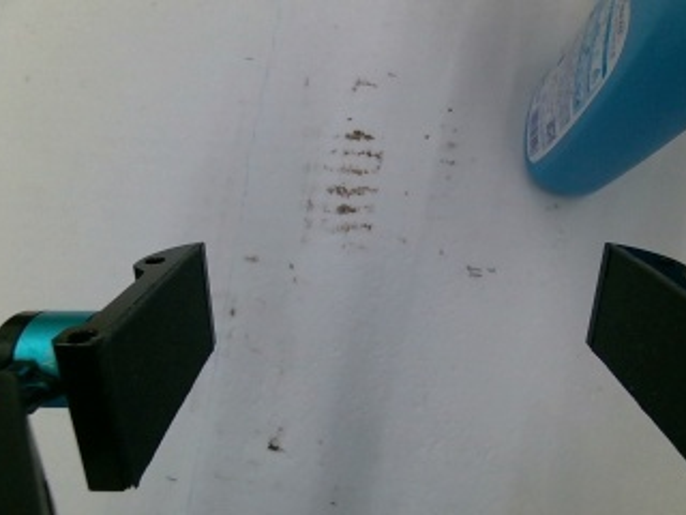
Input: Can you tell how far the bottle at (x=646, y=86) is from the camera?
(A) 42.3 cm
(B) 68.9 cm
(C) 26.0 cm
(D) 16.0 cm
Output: D
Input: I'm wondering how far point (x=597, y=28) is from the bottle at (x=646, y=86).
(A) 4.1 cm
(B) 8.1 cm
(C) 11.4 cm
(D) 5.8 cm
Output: A
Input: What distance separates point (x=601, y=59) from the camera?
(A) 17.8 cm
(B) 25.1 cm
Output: A
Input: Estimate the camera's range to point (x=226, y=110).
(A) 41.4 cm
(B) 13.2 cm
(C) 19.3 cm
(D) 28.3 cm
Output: D
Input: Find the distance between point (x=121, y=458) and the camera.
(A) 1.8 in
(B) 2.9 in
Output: B
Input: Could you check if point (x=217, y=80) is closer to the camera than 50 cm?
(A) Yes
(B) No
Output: A
